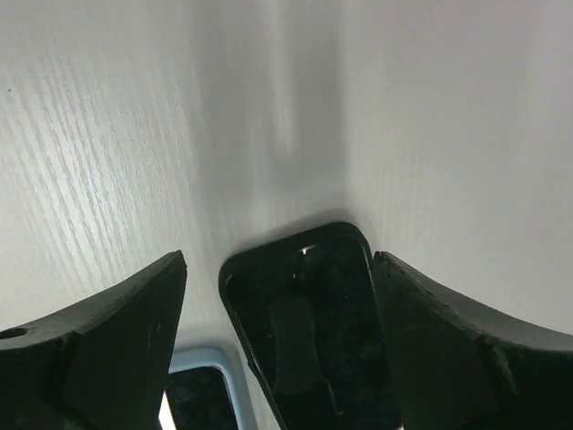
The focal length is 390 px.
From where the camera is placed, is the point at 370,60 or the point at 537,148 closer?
the point at 370,60

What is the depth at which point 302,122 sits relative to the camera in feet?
0.564

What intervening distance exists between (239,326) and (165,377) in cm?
7.7

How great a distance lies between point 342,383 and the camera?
0.727 feet

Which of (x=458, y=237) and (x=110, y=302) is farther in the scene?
(x=458, y=237)

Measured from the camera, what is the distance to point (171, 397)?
205 mm

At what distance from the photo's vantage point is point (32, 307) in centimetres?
18.3

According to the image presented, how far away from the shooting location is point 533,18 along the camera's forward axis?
0.562ft

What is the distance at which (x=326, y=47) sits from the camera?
162mm

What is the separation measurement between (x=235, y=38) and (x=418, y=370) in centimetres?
13.3

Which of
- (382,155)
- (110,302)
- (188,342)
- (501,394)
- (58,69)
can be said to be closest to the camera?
(501,394)

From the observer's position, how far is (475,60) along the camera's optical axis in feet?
0.572

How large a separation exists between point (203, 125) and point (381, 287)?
9.7 cm

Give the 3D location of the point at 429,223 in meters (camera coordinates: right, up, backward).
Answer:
(0.073, -0.004, -0.203)

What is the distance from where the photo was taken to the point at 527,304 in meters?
0.237

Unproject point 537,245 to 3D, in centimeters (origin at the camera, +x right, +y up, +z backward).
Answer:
(14.0, -1.7, -22.0)

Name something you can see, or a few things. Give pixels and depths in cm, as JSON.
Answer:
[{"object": "phone", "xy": [312, 324], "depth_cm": 20.4}]

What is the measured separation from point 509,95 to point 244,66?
123 mm
